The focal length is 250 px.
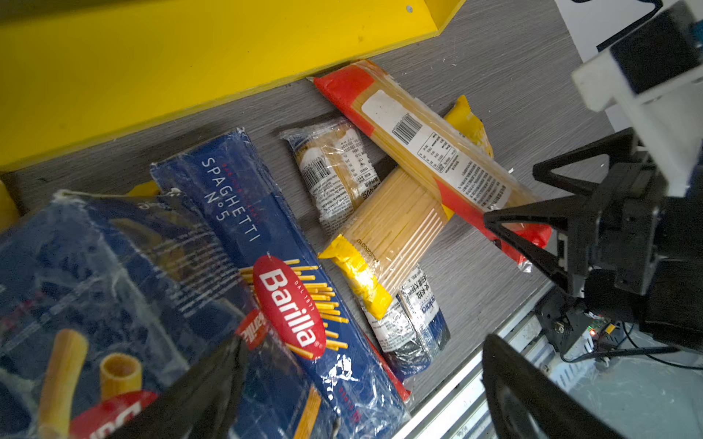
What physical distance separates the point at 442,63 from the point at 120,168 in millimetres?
385

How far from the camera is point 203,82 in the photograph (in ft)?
0.778

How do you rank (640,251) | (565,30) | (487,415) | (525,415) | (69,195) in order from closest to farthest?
1. (525,415)
2. (69,195)
3. (640,251)
4. (487,415)
5. (565,30)

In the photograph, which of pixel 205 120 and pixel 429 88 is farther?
pixel 429 88

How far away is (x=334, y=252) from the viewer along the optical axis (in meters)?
0.207

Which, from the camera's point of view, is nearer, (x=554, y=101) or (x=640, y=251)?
(x=640, y=251)

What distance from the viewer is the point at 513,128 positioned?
0.372m

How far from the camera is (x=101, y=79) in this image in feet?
0.694

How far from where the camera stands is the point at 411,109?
25.2 cm

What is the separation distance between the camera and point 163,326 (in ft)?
0.374

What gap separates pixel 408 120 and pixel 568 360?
0.379 m

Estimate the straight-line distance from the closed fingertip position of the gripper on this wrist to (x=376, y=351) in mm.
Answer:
190

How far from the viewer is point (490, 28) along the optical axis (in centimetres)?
38.2

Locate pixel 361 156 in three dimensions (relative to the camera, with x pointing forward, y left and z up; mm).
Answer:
(265, -1, 54)

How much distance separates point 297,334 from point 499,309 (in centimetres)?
27.4

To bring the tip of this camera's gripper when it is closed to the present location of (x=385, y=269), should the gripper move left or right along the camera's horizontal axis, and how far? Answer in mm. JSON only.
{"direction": "right", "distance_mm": 23}

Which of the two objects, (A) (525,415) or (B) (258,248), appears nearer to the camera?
(A) (525,415)

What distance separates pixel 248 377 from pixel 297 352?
60 mm

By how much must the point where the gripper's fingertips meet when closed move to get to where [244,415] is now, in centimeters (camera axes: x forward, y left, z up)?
(2.4, 5.5, -4.2)

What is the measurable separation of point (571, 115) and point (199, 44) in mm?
548

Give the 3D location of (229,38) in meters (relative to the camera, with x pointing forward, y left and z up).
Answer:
(0.249, 0.133, 0.163)

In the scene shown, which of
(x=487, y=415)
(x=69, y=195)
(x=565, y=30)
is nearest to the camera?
(x=69, y=195)

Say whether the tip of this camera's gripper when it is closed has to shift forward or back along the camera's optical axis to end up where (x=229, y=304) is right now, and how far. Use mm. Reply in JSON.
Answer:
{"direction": "forward", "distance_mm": 39}

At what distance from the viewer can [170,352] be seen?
0.116m

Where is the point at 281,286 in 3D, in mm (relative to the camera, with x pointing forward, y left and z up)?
(185, 60, -54)

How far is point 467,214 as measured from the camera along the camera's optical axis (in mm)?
246

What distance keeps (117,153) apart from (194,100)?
79mm
